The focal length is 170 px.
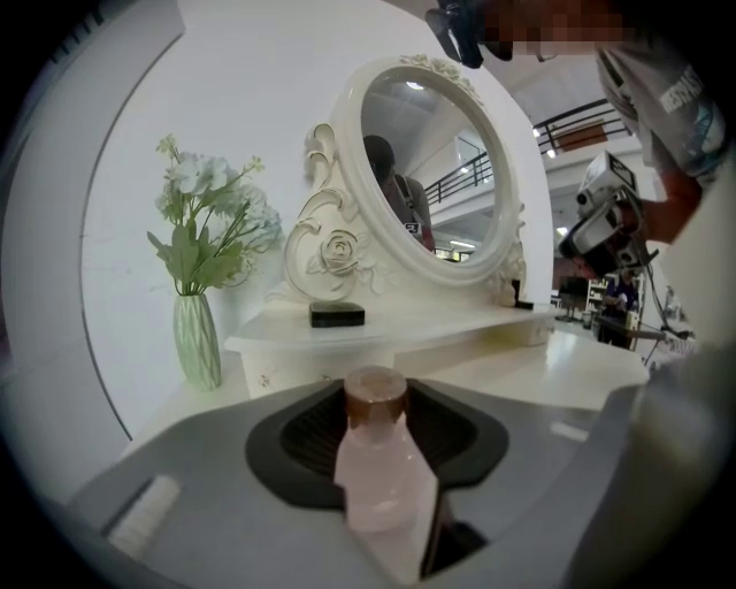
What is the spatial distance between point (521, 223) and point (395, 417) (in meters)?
0.655

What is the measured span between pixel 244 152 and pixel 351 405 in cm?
36.7

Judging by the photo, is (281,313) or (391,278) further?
(391,278)

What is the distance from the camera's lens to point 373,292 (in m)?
0.290

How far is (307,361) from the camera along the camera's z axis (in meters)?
0.156

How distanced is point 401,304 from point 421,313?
1.57 inches

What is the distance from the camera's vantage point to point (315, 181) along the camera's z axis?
23.7 centimetres

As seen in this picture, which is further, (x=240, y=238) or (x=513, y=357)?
(x=513, y=357)

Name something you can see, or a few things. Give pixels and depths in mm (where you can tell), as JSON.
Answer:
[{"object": "black compact case", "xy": [337, 315], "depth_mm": 200}, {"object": "bottle", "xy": [378, 472]}, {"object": "oval mirror", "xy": [431, 174]}]

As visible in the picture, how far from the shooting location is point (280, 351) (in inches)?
5.88

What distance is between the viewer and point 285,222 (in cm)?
23.3

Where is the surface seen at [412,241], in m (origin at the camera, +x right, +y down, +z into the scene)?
(0.076, -0.098, 0.297)

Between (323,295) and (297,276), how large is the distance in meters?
0.047

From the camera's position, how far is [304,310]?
0.258 meters

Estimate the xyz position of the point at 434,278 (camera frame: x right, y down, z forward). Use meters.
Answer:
(0.126, -0.032, 0.325)

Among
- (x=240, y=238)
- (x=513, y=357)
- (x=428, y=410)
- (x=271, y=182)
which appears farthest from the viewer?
(x=513, y=357)

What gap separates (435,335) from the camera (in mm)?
204

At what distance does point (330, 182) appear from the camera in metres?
0.243
